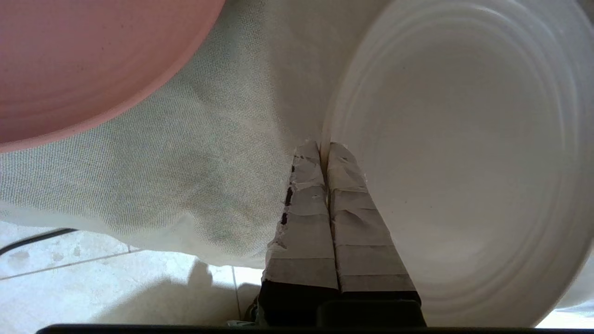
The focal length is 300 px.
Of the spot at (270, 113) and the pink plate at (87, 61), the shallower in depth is the pink plate at (87, 61).
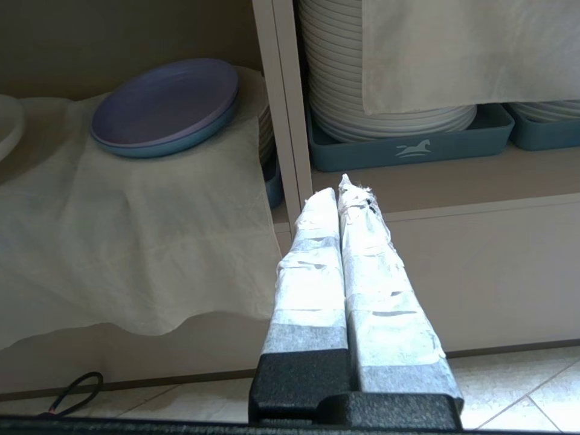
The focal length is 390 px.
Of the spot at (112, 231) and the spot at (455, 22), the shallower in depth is the spot at (455, 22).
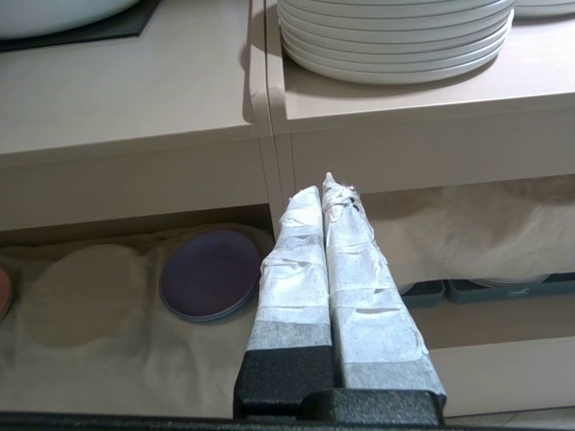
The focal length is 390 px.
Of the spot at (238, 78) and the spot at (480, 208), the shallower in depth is the spot at (238, 78).
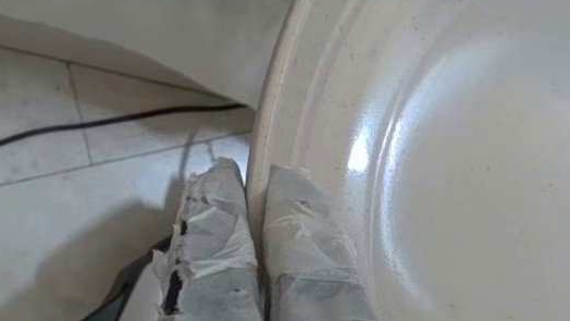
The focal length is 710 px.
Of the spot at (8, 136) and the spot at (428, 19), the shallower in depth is the spot at (428, 19).
